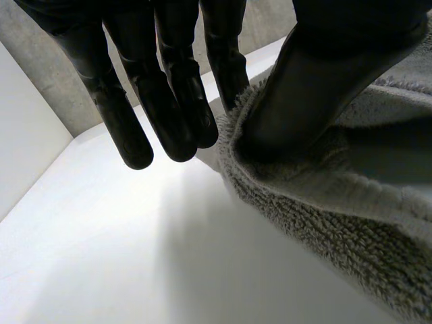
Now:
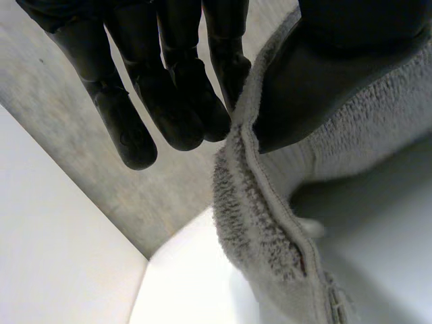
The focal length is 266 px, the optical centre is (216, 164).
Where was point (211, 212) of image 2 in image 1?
hidden
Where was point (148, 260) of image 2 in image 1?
[73, 137]
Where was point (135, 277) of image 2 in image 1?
[57, 146]
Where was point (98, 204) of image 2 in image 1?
[33, 79]
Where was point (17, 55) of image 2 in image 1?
out of view
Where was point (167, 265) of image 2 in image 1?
[84, 142]
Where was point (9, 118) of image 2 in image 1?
out of view
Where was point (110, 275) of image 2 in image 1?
[33, 138]
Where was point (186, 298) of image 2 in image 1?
[85, 162]
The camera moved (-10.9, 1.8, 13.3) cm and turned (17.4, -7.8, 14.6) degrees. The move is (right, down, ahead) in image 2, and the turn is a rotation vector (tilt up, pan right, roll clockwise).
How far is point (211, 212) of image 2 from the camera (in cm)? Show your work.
Same point in image 1: hidden, so can't triangulate
Estimated depth: about 56.8 cm
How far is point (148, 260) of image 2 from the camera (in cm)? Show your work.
Same point in image 1: (73, 137)
Lens distortion: small
Without the rotation = (73, 137) rotated by (-17.4, 7.8, -14.6) degrees = (121, 249)
Disparity in x = 121 - 148 = -27 px
Pixels from centre = 121 - 216 = -95 px
Depth = (focal length * move right - pixels from centre * move ahead) / disparity = (266 * (-10.9) - (-95) * 13.3) / (-27) = (-2899.4 - (-1263.5)) / (-27) = -1635.9 / (-27) = 60.6 cm
